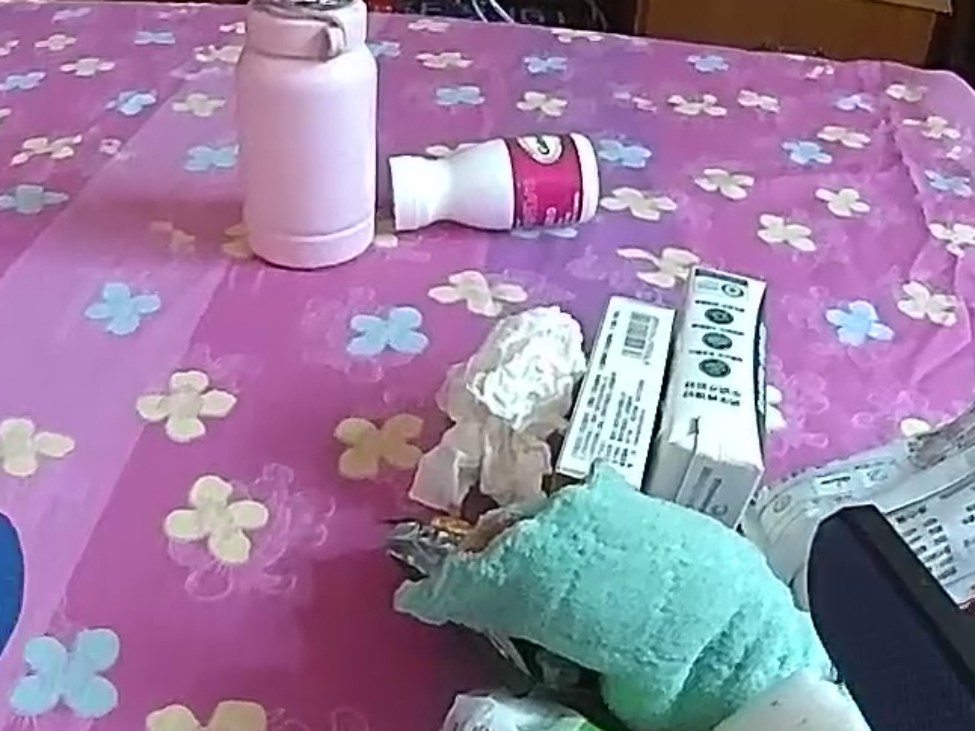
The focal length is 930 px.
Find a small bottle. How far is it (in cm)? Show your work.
Position in the image: (506, 181)
Endpoints: (391, 191), (597, 176)
Apparent size = sqrt((597 - 391)**2 + (191 - 176)**2) = 207 px
Real size ~ 10.9 cm
Distance from the camera = focal length * real size / apparent size = 930 * 10.9 / 207 = 49.0 cm
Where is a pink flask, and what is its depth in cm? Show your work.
Position in the image: (305, 79)
Endpoints: (237, 92), (376, 92)
Apparent size = 376 - 237 = 139 px
Real size ~ 6.6 cm
Distance from the camera = focal length * real size / apparent size = 930 * 6.6 / 139 = 44.2 cm
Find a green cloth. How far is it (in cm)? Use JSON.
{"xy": [640, 591], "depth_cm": 22.0}
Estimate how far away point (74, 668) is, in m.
0.260
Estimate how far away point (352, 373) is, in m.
0.395
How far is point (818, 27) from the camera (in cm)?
143.3
